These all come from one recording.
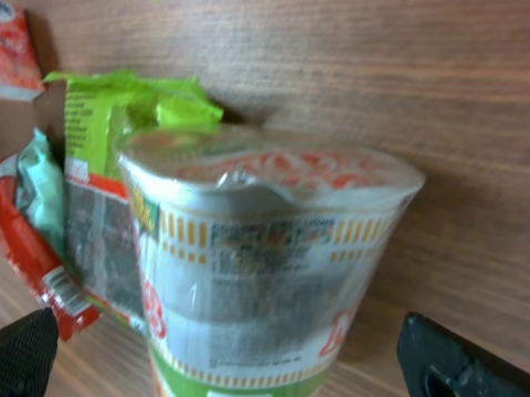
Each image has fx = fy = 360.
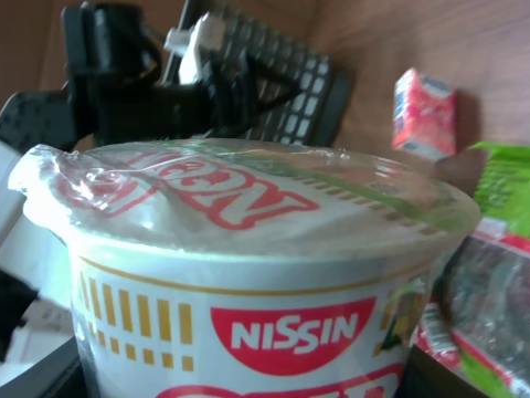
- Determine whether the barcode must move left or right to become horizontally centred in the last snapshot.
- left
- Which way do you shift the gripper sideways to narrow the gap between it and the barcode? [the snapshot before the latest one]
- left
